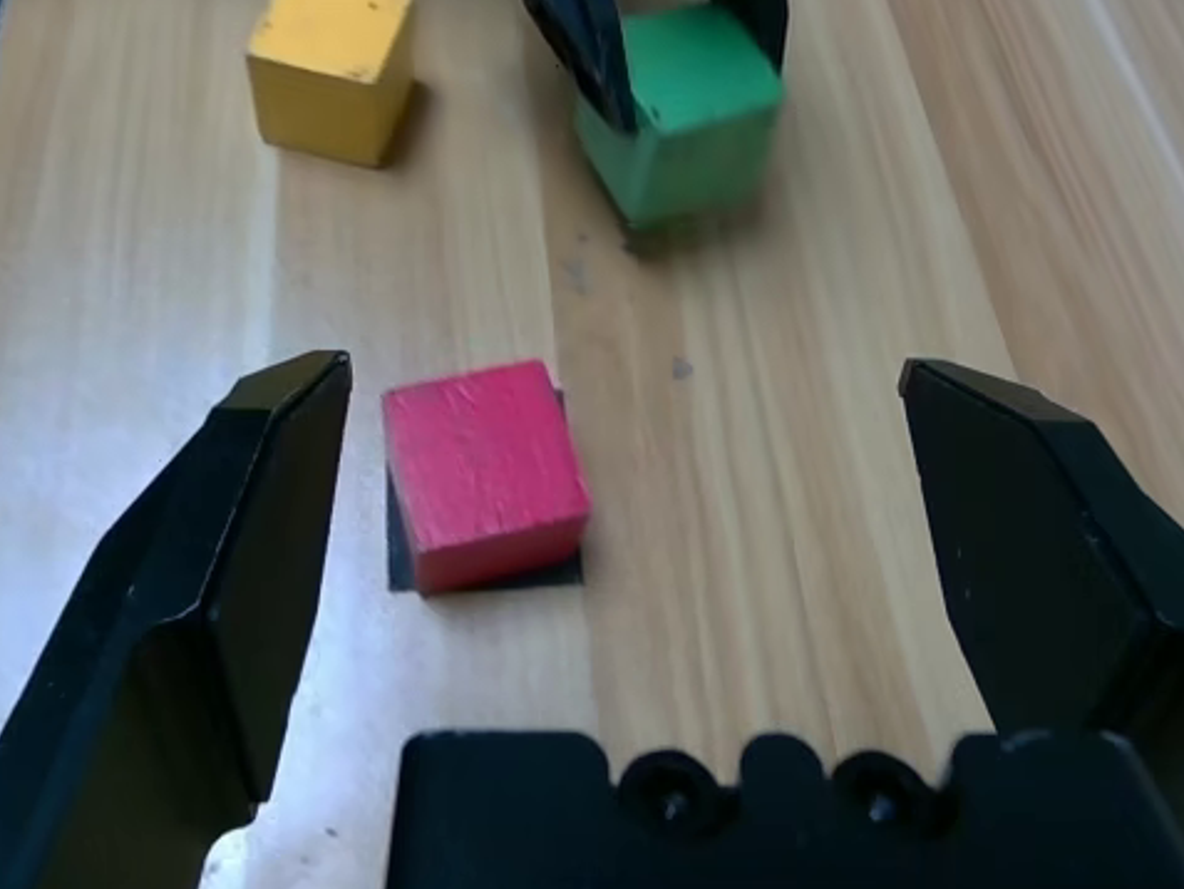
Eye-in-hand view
Does the red block at pixel <482, 470> fit in 4 in of space side to side? Return a boolean.
True
At what distance from the camera does the red block at pixel <482, 470> appear? Round it.
Approximately 9 in.
